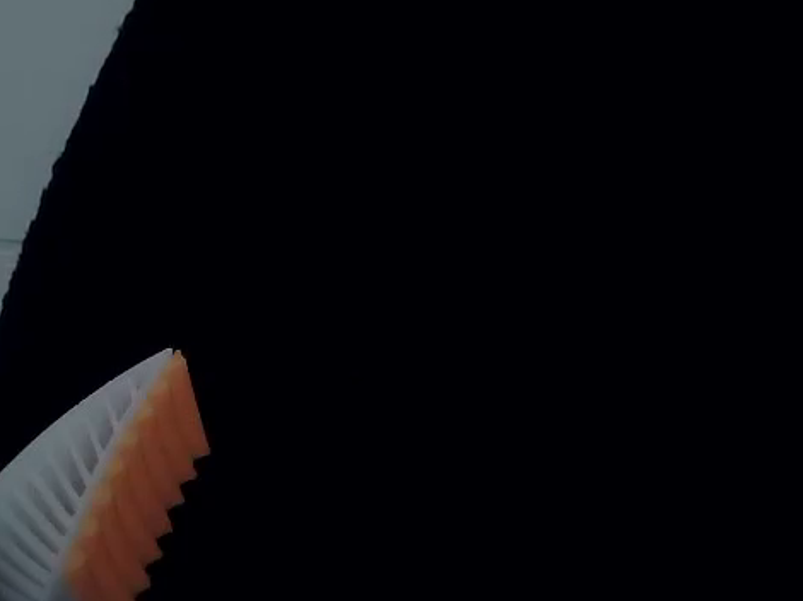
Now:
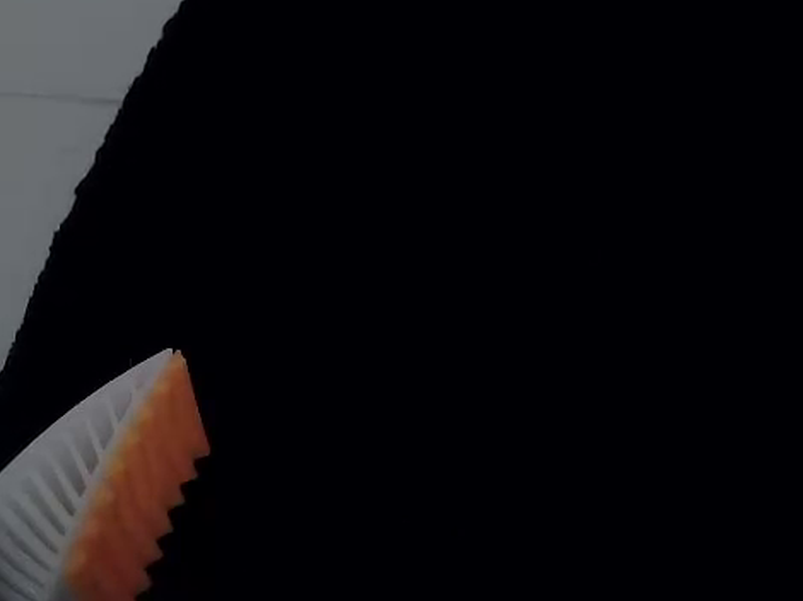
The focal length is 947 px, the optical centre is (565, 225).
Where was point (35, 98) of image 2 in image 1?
out of view
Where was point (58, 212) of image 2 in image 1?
out of view
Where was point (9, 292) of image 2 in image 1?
out of view
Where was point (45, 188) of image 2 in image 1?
out of view
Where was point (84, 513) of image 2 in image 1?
on the gripper
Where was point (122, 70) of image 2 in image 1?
[23, 208]
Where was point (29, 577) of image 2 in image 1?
on the gripper
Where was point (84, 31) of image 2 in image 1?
out of view
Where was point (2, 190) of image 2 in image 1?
out of view
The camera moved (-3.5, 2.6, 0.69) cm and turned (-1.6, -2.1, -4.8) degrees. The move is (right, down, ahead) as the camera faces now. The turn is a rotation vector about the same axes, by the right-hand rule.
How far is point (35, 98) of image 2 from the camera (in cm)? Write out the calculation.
In image 1: out of view, so can't triangulate
Depth ≈ 31.3 cm
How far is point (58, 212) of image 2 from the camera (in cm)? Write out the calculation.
In image 1: out of view, so can't triangulate
Depth ≈ 28.3 cm
